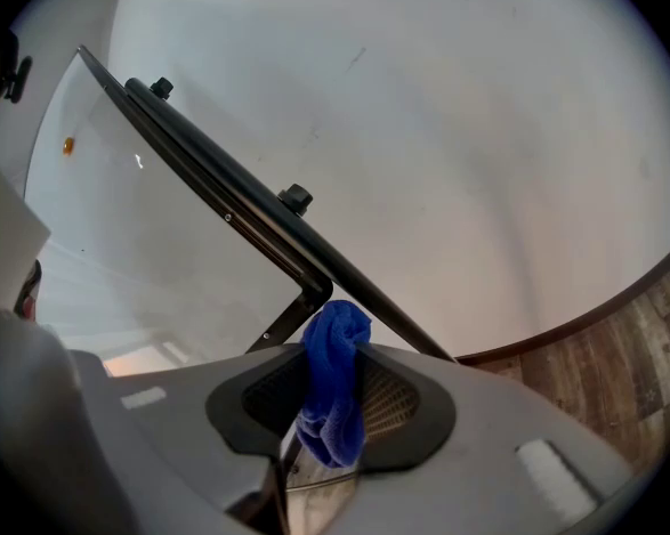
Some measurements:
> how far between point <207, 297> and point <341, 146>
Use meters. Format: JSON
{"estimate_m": 0.339}
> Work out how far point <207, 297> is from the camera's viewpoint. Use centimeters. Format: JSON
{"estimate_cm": 13.8}
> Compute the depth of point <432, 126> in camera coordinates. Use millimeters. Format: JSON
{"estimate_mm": 235}
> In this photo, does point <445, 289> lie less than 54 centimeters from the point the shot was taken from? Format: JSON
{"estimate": true}
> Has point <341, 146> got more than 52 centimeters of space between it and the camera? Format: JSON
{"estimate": false}
